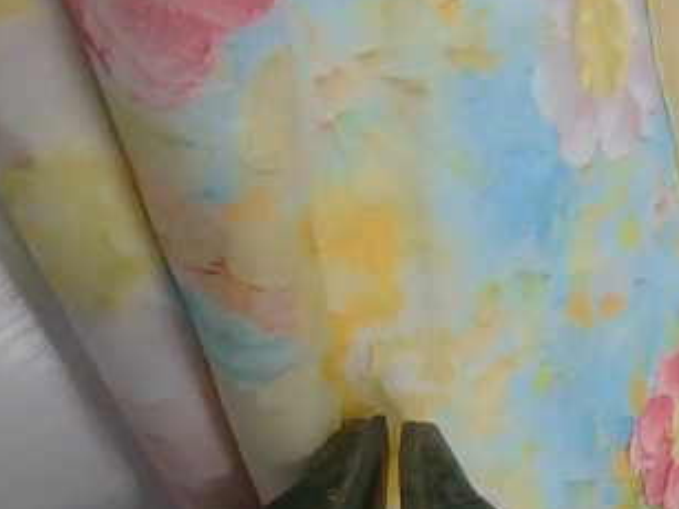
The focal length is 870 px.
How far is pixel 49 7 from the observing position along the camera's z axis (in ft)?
0.335

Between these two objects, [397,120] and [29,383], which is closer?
[29,383]

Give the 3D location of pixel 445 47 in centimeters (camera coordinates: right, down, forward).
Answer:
(1.8, -3.4, 14.7)

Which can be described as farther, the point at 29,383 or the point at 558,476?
the point at 558,476

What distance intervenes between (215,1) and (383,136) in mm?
46

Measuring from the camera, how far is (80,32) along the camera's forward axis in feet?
0.341

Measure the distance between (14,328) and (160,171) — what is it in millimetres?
26

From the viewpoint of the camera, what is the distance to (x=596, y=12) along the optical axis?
173mm

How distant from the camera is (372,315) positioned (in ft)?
0.483

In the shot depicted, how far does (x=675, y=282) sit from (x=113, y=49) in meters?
0.159

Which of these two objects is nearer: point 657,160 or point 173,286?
point 173,286

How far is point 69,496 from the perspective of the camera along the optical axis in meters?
0.112

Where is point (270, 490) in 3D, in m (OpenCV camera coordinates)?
(-0.011, 0.037, 0.135)

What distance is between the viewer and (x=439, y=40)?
0.146 metres

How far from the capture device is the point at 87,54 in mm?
105

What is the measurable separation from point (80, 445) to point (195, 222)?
0.032 metres

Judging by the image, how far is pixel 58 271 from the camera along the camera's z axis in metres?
0.109

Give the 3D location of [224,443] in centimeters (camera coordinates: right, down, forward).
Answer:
(-1.7, 2.8, 12.8)

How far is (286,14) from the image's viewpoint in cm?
12.6

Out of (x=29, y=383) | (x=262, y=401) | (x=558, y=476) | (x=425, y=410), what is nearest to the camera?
(x=29, y=383)

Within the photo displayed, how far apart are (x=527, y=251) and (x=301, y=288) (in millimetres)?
61

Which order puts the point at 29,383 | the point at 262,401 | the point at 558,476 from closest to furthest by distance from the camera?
the point at 29,383 → the point at 262,401 → the point at 558,476

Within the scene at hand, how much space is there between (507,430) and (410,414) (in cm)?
3.0
